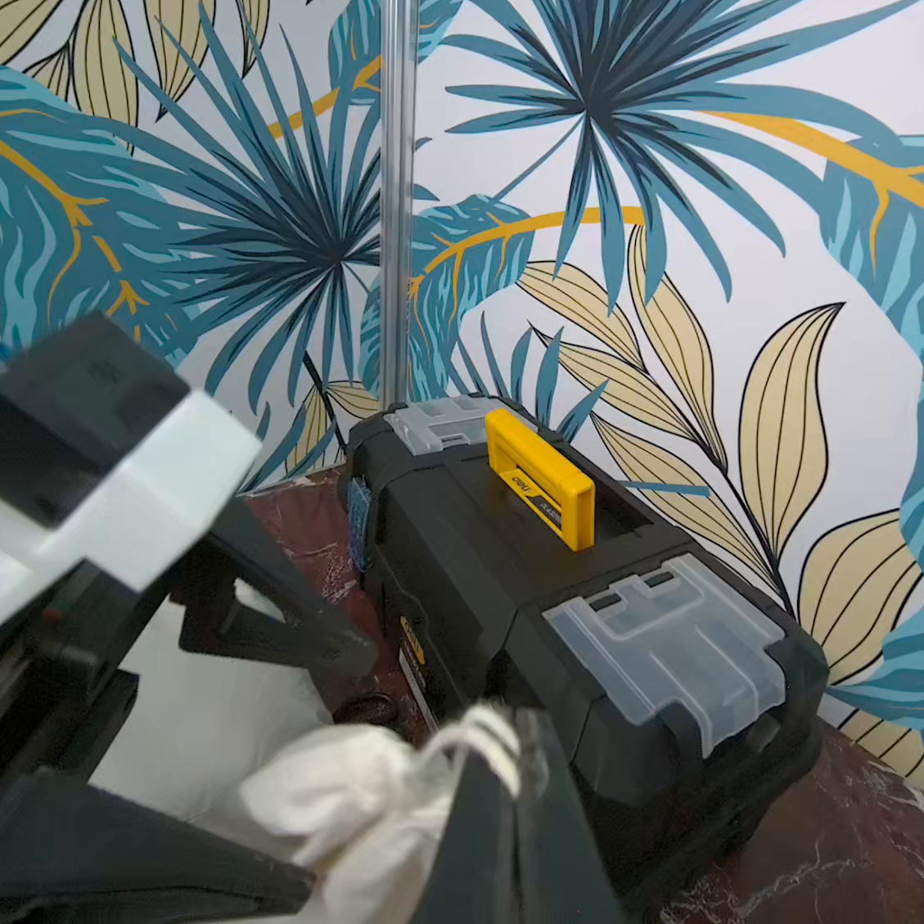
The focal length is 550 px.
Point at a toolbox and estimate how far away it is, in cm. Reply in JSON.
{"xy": [619, 632], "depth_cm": 32.4}
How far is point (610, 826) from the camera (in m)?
0.262
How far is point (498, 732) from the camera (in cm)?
8.7
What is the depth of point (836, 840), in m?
0.418
